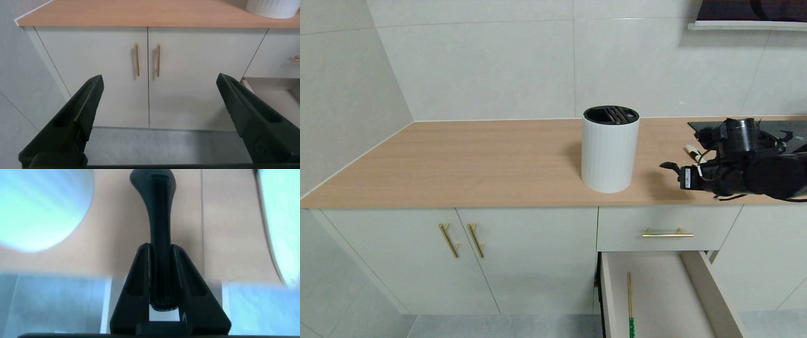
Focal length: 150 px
camera range to the black utensil at (157, 211) (inches): 5.1
which nearer the point at (16, 282) or the point at (79, 225): point at (79, 225)
measured depth of the point at (265, 186) (inches): 8.4
estimated 3D distance, the point at (258, 206) to the black utensil at (157, 211) (inches): 6.9
the point at (258, 206) depth from viewpoint (inches): 8.6
distance from the point at (265, 186) to the point at (228, 180) (inches): 2.0
